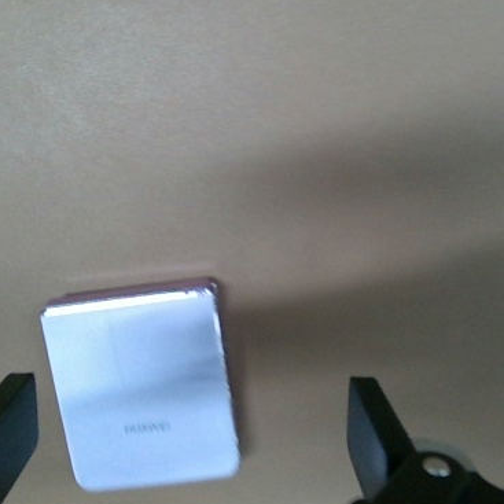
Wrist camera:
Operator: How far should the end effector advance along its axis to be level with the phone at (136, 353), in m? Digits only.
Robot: 0.057
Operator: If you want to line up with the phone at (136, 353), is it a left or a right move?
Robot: left
